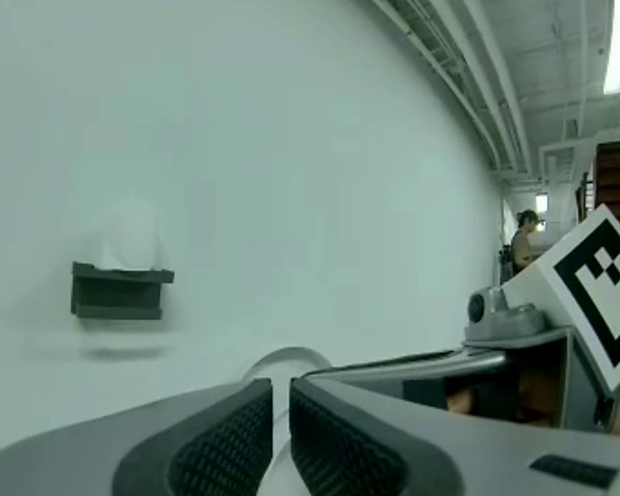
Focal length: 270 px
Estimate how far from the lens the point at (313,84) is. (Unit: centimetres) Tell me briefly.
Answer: Estimated at 85.3 cm.
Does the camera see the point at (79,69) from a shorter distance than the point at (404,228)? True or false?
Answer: True
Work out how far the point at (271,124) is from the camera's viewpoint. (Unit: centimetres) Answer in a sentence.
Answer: It's about 72.3 cm away.
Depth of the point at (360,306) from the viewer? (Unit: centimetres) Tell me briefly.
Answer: Roughly 102.2 cm from the viewpoint.
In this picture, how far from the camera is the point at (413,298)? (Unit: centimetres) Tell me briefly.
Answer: Depth: 135.6 cm.
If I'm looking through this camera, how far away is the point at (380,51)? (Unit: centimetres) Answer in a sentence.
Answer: It's roughly 123.1 cm from the lens.
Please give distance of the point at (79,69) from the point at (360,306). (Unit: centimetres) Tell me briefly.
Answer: About 107.9 cm, straight-line.
